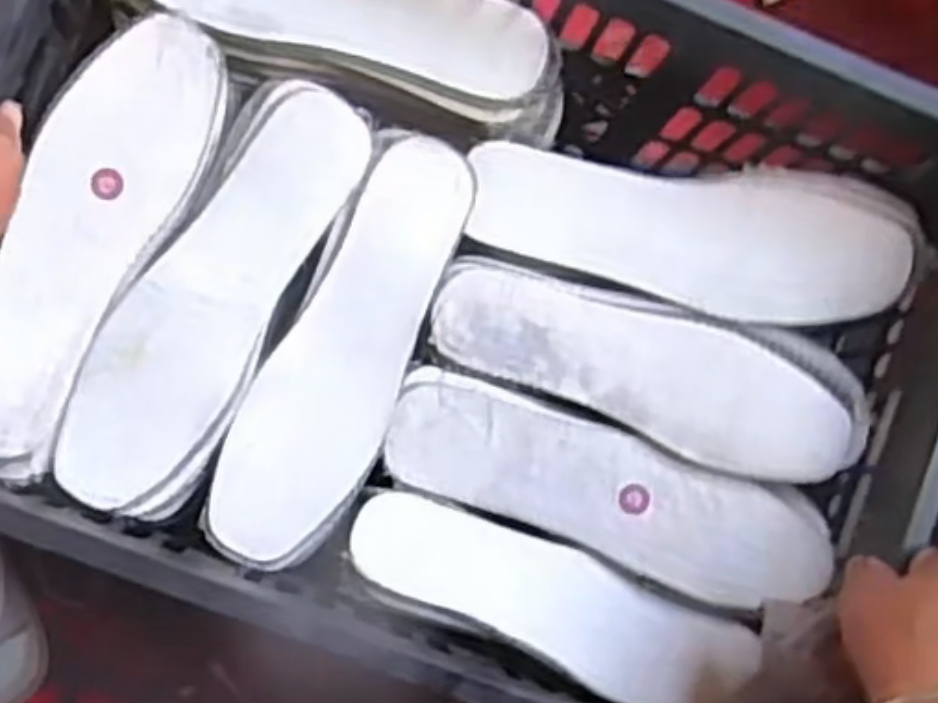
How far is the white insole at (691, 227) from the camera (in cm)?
57.5
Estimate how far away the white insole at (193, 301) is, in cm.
55.4
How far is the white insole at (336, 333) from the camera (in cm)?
56.3
